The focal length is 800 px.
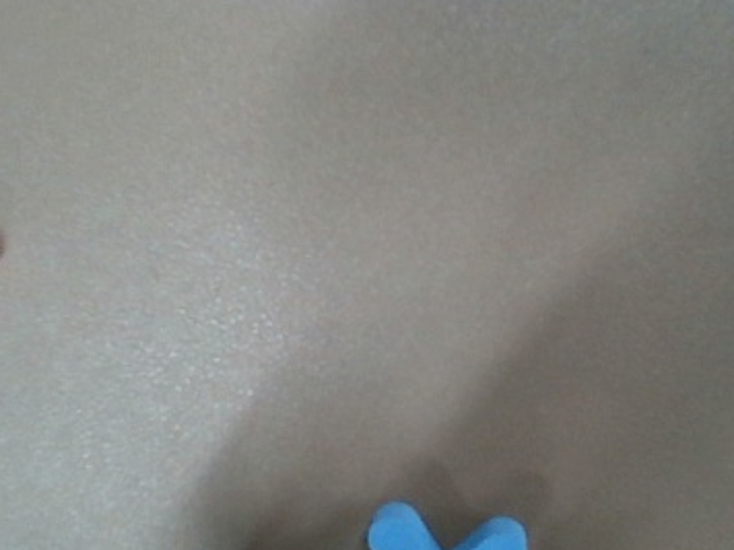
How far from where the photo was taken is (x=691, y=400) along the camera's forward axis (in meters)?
0.14

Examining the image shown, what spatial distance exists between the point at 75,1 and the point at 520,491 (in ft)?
0.39

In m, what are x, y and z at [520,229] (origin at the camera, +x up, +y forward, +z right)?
(0.008, 0.142, 0.028)

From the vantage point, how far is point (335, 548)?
0.495 ft

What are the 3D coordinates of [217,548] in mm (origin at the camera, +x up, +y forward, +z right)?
(-53, 153, -29)

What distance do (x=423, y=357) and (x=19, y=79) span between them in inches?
3.41

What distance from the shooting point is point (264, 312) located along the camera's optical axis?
14.8 centimetres

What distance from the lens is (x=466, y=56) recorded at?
14.1 centimetres

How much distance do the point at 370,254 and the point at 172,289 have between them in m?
0.04

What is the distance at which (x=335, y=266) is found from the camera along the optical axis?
146mm

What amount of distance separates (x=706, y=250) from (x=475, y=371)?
0.05 m

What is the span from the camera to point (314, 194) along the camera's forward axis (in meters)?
0.14

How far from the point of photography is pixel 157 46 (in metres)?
0.15

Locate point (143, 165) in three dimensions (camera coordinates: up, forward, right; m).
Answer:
(0.019, 0.148, -0.039)

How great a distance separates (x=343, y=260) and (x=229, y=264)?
2.1 centimetres

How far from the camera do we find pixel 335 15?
0.467ft

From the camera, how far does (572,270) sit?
142mm

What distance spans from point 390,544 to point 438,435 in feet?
0.07
